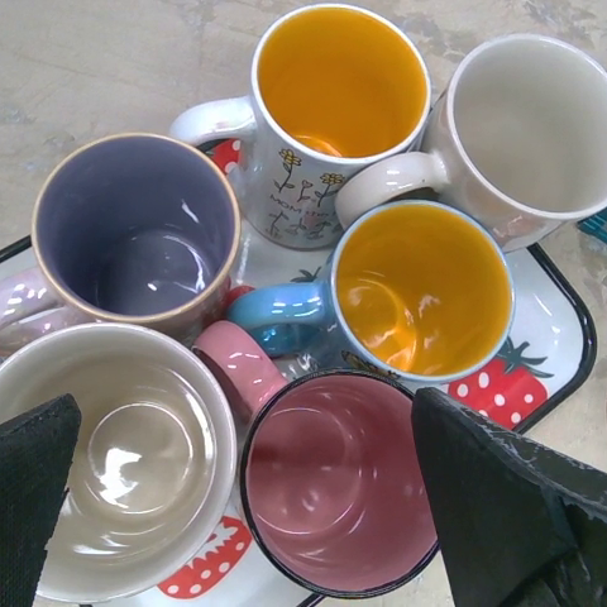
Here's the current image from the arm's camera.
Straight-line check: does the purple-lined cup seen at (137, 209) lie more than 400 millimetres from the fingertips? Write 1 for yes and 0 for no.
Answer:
0
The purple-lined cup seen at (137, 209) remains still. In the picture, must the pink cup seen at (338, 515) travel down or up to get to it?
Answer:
up
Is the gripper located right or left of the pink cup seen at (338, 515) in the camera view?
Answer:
left
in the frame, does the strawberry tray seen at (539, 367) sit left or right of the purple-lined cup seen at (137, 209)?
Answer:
right
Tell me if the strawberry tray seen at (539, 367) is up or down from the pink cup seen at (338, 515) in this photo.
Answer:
up
